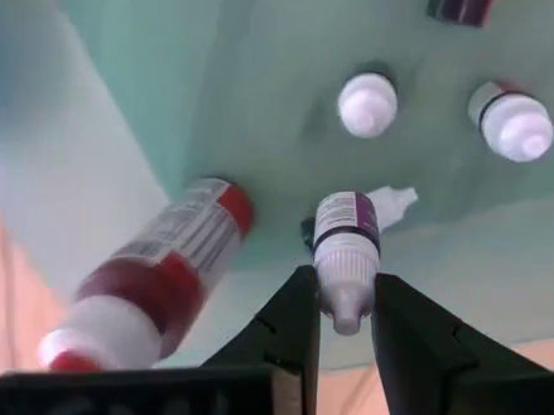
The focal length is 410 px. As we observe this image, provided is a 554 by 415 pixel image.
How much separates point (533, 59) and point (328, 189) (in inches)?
3.51

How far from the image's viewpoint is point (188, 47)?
6.47 inches

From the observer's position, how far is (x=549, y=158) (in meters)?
0.146

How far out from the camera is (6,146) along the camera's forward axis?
0.208 m

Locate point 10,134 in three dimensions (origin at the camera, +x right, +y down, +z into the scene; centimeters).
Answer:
(-12.5, -3.4, 20.4)

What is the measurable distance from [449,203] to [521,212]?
0.094ft

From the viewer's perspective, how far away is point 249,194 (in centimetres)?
18.6

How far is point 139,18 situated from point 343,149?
0.095 meters

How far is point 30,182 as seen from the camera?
8.41 inches

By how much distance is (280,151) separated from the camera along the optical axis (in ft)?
0.568

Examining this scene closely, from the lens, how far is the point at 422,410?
0.066 m

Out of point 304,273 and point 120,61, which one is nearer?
point 304,273

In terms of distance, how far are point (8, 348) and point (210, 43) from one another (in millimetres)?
250

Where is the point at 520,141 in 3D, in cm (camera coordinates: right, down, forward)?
(6.7, -1.8, 10.7)

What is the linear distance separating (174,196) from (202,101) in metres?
0.048

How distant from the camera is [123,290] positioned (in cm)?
11.7

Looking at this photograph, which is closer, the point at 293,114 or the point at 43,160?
the point at 293,114

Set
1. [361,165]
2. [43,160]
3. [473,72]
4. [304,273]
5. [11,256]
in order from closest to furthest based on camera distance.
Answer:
[304,273], [473,72], [361,165], [43,160], [11,256]

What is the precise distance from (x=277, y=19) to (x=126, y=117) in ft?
0.259

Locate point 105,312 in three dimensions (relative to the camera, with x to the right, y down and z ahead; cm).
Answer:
(-4.5, 2.8, 11.2)

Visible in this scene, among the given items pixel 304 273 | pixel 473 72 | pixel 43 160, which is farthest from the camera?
pixel 43 160

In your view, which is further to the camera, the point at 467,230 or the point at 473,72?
the point at 467,230

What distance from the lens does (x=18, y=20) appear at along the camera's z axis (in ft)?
0.581
